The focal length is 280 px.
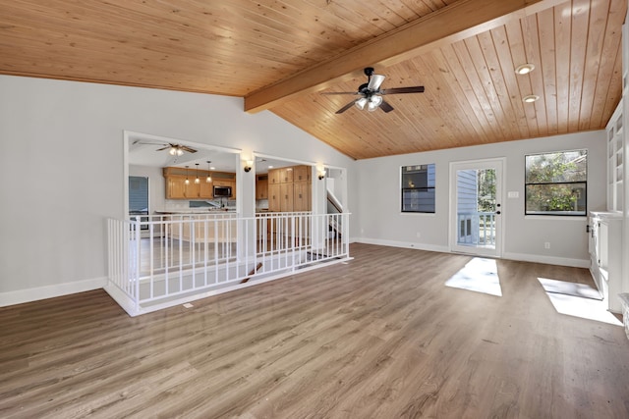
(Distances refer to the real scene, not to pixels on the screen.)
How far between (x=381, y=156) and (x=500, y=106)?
333 centimetres

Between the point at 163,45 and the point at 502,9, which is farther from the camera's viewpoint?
the point at 163,45

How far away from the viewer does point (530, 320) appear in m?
2.85

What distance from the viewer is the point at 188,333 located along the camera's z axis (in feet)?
8.34

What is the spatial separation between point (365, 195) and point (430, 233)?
211cm

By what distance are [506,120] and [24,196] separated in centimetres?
714

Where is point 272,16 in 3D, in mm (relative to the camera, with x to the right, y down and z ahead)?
(-408, -1891, 2758)

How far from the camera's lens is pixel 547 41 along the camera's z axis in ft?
10.2

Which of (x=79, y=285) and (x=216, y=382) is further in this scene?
(x=79, y=285)

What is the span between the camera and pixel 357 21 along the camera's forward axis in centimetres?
291

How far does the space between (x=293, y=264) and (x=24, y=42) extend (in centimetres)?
405

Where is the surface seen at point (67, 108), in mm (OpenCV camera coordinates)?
(-3116, -1276, 3561)

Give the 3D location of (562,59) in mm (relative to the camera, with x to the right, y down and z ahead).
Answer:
(2945, -1784, 3352)

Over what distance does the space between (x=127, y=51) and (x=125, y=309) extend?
283 cm

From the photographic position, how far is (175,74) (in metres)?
3.87

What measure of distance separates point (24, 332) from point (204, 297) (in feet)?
5.16

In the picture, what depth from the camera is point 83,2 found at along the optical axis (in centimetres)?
228

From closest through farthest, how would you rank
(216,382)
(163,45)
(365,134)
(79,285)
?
(216,382), (163,45), (79,285), (365,134)

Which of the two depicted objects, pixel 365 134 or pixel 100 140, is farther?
pixel 365 134

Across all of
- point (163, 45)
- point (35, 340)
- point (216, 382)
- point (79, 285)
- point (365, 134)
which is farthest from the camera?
point (365, 134)

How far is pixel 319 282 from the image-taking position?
4.18m

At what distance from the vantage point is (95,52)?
3064 mm

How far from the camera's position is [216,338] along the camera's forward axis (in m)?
2.46
